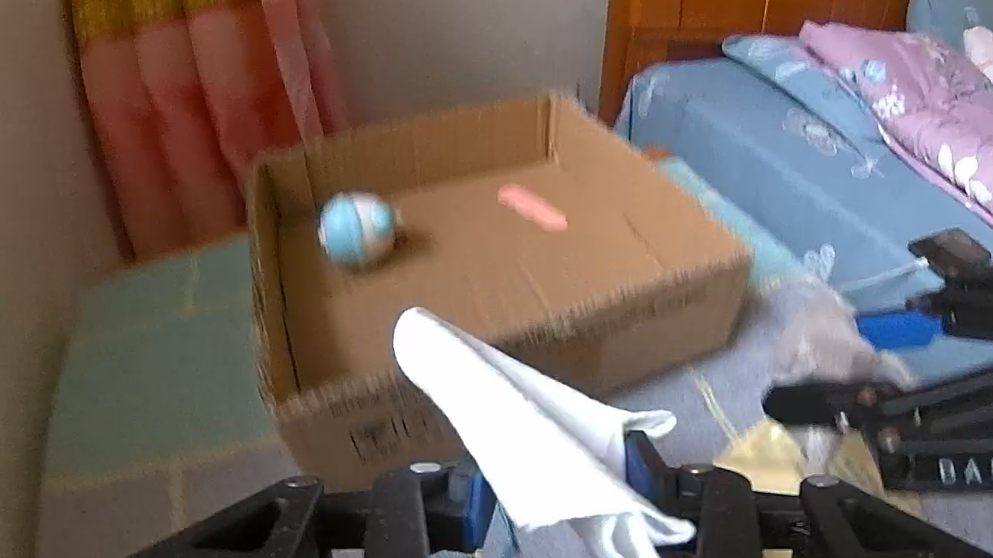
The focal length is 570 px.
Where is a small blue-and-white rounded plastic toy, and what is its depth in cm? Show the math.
Location: (355, 222)
Edge pixels: (357, 192), (357, 267)
Apparent span = 267 - 192 = 75 px
True span ≈ 4.8 cm
Distance = focal length * true span / apparent span = 570 * 4.8 / 75 = 36.5 cm
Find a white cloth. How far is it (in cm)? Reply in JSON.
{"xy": [547, 448], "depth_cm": 12.7}
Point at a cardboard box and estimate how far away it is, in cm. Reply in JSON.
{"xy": [636, 288], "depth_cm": 26.3}
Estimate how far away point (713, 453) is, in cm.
29.4
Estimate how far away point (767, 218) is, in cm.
85.0
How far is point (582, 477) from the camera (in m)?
0.122
